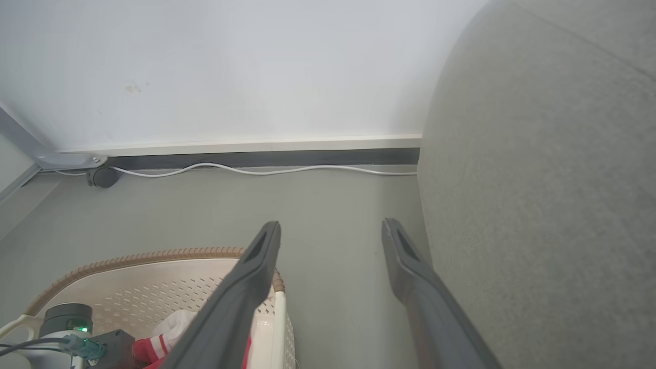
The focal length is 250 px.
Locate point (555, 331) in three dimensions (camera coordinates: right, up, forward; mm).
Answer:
(96, -53, 101)

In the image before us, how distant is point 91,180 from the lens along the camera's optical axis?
0.621 metres

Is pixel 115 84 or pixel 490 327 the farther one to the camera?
pixel 115 84

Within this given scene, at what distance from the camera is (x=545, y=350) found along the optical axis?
0.105 metres

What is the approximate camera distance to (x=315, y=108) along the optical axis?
506 millimetres

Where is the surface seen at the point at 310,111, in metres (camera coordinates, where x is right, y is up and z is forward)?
(-0.034, 0.189, 0.513)

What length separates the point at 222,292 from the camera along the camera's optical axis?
0.241ft

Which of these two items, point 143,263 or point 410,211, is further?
point 410,211

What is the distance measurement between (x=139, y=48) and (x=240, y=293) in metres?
0.580

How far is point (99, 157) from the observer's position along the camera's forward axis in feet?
2.081

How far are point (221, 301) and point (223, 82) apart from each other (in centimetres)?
51.8

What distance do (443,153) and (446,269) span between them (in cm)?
11.4

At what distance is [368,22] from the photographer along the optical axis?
383mm

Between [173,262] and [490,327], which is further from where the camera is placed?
[173,262]

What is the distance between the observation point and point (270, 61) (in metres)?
0.444

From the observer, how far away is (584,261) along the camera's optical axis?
9.3cm

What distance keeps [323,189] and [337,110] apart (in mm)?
167
